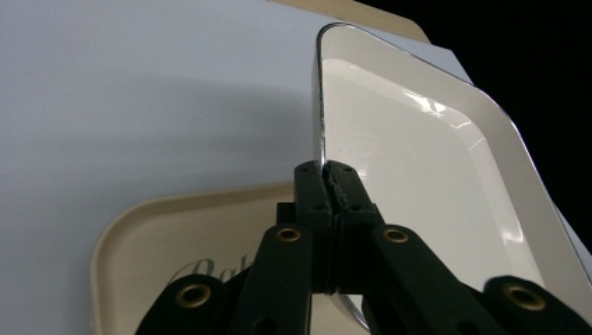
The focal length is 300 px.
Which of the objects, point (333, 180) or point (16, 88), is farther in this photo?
point (16, 88)

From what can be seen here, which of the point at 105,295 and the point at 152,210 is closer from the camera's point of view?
the point at 105,295

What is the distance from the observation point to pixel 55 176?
0.166 m

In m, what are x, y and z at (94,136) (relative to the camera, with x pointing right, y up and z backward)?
(-0.125, 0.020, -0.186)

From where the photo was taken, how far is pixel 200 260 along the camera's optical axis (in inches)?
7.03

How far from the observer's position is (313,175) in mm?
99

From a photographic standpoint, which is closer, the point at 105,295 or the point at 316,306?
the point at 105,295

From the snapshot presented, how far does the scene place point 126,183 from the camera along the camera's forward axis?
0.599 feet

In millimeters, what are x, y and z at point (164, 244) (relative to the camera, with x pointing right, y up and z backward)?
(-76, -44, -173)

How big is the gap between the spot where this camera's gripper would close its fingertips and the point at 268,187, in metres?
0.105

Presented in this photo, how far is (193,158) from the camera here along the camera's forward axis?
8.34 inches

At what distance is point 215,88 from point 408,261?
0.733 feet

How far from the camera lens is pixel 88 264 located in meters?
0.155

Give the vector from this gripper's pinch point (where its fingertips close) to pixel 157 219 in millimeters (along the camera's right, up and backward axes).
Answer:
(-90, -23, -62)

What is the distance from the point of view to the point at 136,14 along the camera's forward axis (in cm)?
24.4

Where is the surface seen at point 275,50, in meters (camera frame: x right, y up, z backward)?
(-0.021, 0.119, -0.309)

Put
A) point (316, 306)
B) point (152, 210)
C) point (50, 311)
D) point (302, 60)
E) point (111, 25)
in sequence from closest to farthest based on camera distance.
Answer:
point (50, 311), point (152, 210), point (316, 306), point (111, 25), point (302, 60)

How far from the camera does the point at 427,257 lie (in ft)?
0.211

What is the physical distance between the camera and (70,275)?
0.149m

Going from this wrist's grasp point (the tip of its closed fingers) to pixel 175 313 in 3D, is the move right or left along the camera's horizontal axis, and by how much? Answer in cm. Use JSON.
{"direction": "left", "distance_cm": 3.0}

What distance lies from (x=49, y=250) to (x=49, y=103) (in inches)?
3.54

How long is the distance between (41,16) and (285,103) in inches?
7.30

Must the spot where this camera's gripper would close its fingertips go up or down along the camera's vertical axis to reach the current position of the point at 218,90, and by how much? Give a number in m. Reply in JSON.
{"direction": "up", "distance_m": 0.072}

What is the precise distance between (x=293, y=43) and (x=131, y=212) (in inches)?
9.63

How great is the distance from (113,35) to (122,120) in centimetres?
7.6

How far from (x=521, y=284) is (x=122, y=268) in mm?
169

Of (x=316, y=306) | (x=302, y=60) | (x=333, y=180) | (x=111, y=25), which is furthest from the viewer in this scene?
(x=302, y=60)
